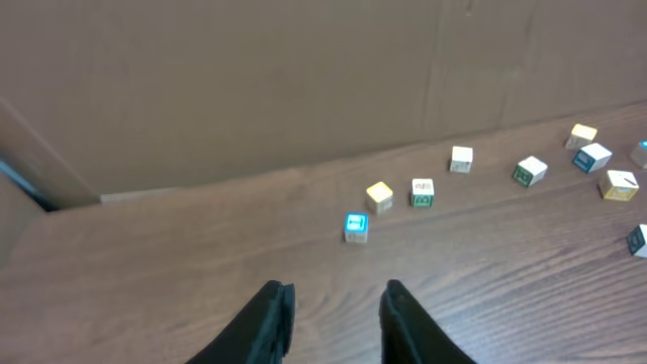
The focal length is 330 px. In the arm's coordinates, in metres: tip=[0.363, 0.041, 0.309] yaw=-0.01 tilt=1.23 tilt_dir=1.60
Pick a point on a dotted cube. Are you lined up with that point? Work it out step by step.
Dotted cube: at (356, 226)
Going straight down, the gripper lands: below the image
Offset right in the image: about 0.015 m
Offset up in the image: about 0.233 m
Image right, in the arm's axes = (cos(yaw), sin(yaw)) = (cos(-0.01), sin(-0.01)) = (1.000, -0.010)
Image up, in the arm's axes = (-sin(yaw), cos(yaw)) = (0.010, 1.000)
Move = offset right * image right + offset up * image up = 0.015 * (1.000, -0.010) + 0.233 * (0.010, 1.000) = (0.017, 0.233) m
Target = tip + move = (0.363, 0.041) + (0.017, 0.233) = (0.380, 0.274) m
Distance to move = sqrt(0.017^2 + 0.233^2) = 0.234 m
Lined up (within 0.02 m)? 0.234 >= 0.02, so no
